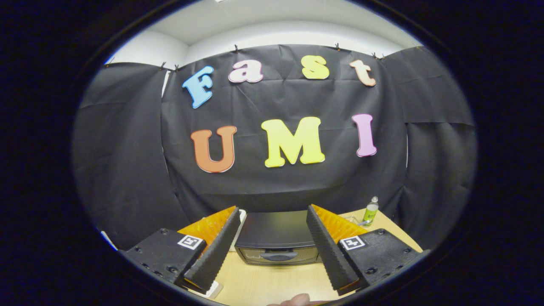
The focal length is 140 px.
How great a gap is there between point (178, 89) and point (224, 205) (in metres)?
1.10

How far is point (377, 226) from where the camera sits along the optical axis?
0.45 metres

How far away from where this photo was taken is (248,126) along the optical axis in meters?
0.80

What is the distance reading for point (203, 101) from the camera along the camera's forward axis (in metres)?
0.79

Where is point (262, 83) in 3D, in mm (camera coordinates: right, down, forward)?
(-89, -525, 765)

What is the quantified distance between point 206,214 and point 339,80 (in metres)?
1.43

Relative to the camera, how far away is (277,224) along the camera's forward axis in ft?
1.44

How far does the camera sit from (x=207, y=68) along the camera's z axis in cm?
76.1

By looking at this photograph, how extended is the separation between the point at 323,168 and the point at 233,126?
2.024 ft

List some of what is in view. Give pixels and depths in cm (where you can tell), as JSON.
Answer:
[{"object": "worktop", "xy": [272, 285]}, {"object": "small green bottle", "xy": [371, 211], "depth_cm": 46.4}]

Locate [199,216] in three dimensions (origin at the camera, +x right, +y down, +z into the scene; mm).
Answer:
(-554, 513, 787)

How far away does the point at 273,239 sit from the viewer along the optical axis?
345 millimetres

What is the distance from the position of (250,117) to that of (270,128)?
15.2 cm

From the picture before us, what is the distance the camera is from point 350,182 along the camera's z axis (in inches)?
30.86

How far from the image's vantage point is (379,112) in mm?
678
